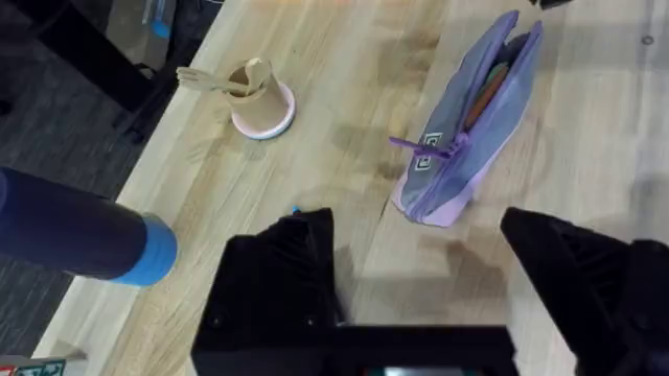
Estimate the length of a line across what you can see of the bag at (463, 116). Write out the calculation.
Physical size ≈ 21.1 cm
Endpoints: (403, 211), (514, 38)
Size in the image = √((514 - 403)² + (211 - 38)²) = 206 px
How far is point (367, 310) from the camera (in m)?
0.38
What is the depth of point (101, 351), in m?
0.41
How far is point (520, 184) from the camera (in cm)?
40.0
